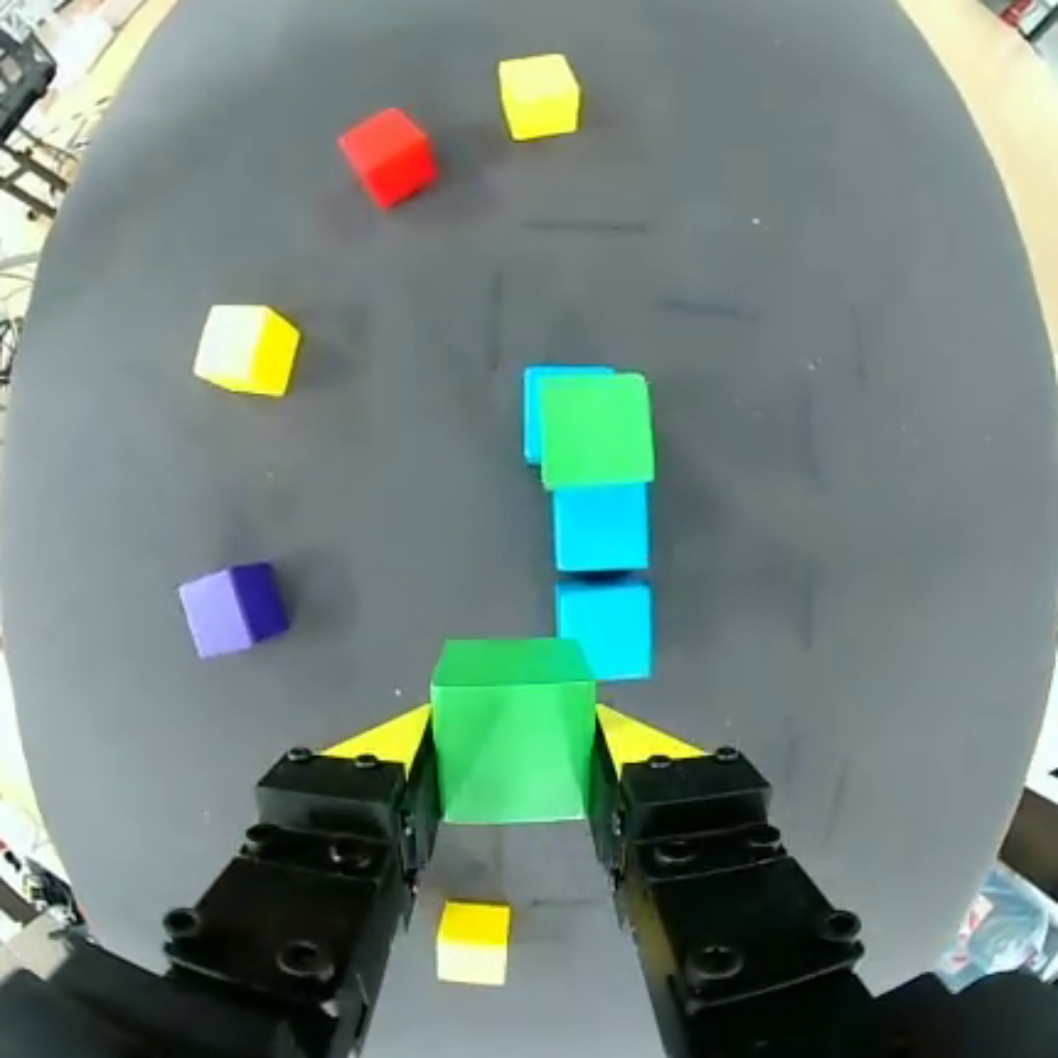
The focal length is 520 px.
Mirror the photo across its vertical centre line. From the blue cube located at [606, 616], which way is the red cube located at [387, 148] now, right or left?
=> Right.
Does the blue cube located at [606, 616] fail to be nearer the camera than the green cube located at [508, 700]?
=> Yes.
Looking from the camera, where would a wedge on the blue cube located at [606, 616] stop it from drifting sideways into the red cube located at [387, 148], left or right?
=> Left.
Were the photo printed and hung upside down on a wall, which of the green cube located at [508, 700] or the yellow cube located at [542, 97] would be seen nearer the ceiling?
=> The green cube.
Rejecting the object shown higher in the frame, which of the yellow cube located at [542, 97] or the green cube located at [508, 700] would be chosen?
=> The green cube.
